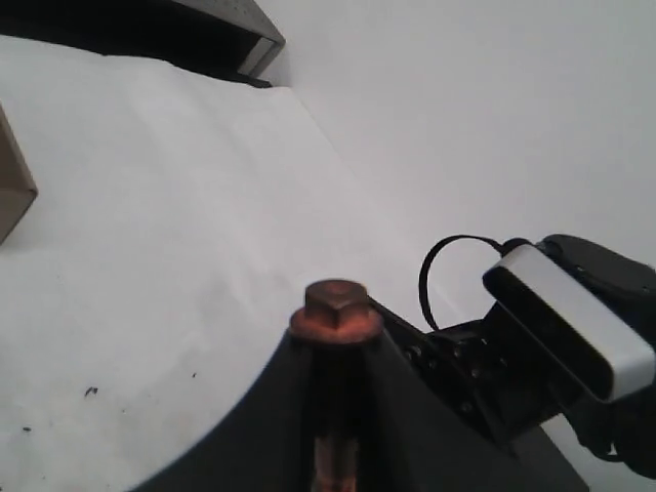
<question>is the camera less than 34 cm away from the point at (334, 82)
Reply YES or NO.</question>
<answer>NO</answer>
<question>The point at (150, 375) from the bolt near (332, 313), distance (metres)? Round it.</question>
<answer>0.25 m</answer>
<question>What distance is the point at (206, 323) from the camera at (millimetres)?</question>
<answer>374 mm</answer>
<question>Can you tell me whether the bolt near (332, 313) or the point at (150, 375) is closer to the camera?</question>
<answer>the bolt near (332, 313)</answer>
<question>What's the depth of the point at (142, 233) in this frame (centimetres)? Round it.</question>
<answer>39 cm</answer>
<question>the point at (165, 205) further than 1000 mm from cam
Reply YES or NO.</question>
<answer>NO</answer>
